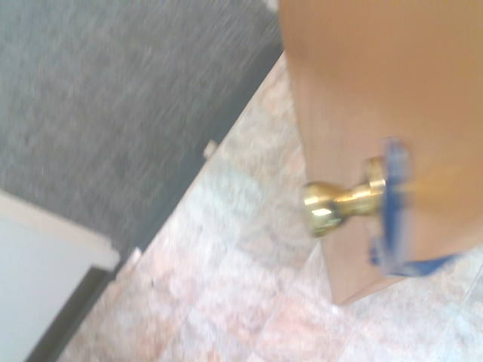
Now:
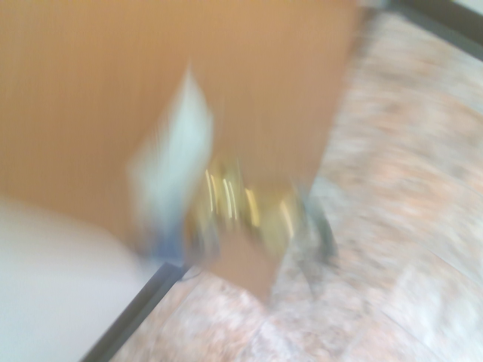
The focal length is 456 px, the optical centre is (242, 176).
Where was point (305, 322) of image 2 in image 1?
[227, 305]
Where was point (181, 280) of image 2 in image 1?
[115, 281]
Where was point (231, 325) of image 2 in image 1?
[161, 316]
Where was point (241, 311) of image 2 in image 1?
[170, 302]
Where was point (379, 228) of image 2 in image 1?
[288, 214]
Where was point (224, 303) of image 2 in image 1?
[154, 296]
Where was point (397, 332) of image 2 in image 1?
[308, 305]
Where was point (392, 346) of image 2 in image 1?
[304, 318]
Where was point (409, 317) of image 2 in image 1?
[318, 290]
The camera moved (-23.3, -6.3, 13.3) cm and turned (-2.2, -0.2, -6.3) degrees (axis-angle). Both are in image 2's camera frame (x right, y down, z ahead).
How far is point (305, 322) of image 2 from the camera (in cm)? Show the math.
Same point in image 1: (227, 305)
Lens distortion: small
Corrected for the turn = (227, 305) rotated by (2.2, 0.2, 6.3) degrees = (216, 284)
Shift in x = 216 - 305 = -89 px
Pixels from centre = 216 - 242 = -26 px
Depth = (focal length * move right - pixels from centre * move ahead) / shift = (456 * (-23.3) - (-26) * 13.3) / (-89) = (-10624.8 - (-345.8)) / (-89) = -10279 / (-89) = 115.5 cm
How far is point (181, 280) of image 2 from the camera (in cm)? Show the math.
Same point in image 1: (115, 281)
Lens distortion: small
Corrected for the turn = (115, 281) rotated by (2.2, 0.2, 6.3) degrees = (108, 248)
Shift in x = 108 - 181 = -73 px
Pixels from centre = 108 - 242 = -134 px
Depth = (focal length * move right - pixels from centre * move ahead) / shift = (456 * (-23.3) - (-134) * 13.3) / (-73) = (-10624.8 - (-1782.2)) / (-73) = -8842.6 / (-73) = 121.1 cm
